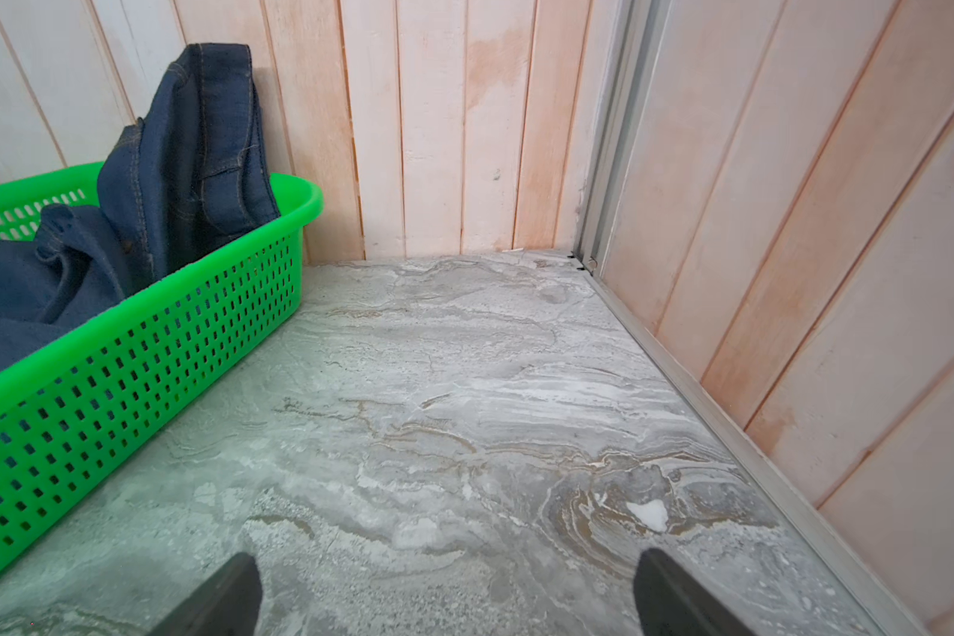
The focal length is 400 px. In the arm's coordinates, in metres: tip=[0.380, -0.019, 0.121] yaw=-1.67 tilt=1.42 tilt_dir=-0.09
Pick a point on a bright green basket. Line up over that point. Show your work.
Bright green basket: at (102, 390)
Where the gripper would land: below the picture
Gap right in the picture ~ -0.181 m
Gap up in the picture ~ 0.115 m
Picture right, in the arm's axes = (cos(yaw), sin(yaw)) = (cos(-1.67), sin(-1.67)) = (-0.099, -0.995)
Picture up, in the arm's axes = (-sin(yaw), cos(yaw)) = (0.995, -0.099)
Move = gap right * picture right + gap up * picture up = -0.181 * (-0.099, -0.995) + 0.115 * (0.995, -0.099) = (0.132, 0.169) m
Target = tip + move = (0.380, -0.019) + (0.132, 0.169) = (0.512, 0.150) m
Length of the move = sqrt(0.132**2 + 0.169**2) = 0.214 m
Already lined up (within 0.02 m)? 0.214 >= 0.02, so no
